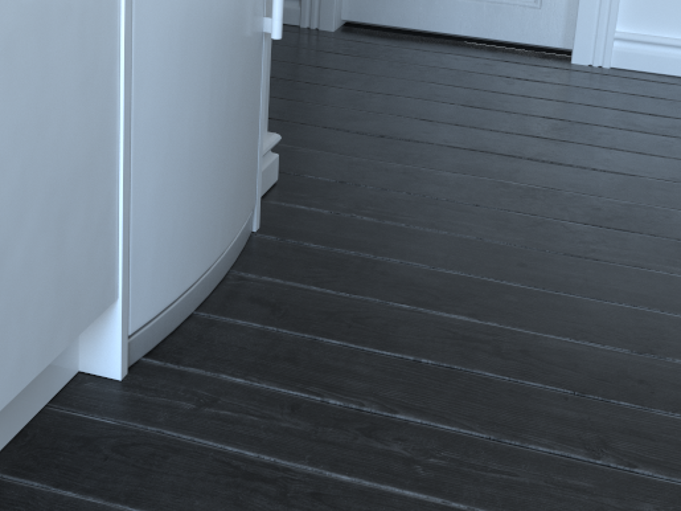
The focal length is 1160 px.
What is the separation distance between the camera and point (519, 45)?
395 centimetres

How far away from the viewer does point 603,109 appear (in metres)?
3.29

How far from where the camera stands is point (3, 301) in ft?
4.81

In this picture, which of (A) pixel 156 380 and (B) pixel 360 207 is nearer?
(A) pixel 156 380

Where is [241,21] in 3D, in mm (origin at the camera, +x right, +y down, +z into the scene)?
(-175, -409, 2020)

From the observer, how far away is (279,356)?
1.97 meters

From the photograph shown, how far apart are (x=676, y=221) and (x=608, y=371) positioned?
710 mm

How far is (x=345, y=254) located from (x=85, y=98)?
2.86 ft

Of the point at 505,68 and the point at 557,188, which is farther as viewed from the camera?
the point at 505,68

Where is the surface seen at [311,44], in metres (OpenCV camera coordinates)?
(-0.09, -0.68, 3.72)

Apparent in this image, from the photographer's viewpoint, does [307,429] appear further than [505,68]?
No

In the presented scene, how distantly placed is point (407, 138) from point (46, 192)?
5.14 ft

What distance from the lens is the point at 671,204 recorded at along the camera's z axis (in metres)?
2.68

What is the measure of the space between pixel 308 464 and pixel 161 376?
12.3 inches

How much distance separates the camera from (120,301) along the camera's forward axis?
5.94ft

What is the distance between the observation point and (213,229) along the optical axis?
81.7 inches

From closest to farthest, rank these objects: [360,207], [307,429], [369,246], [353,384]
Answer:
[307,429], [353,384], [369,246], [360,207]

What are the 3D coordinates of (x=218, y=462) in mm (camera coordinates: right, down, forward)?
(-171, 285, 1698)

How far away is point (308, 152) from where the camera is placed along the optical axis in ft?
9.28

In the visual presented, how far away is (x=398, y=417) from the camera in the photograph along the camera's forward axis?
1834 millimetres

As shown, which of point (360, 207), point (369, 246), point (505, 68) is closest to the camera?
point (369, 246)

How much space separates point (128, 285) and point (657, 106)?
201cm

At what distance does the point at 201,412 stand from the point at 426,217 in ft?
2.86
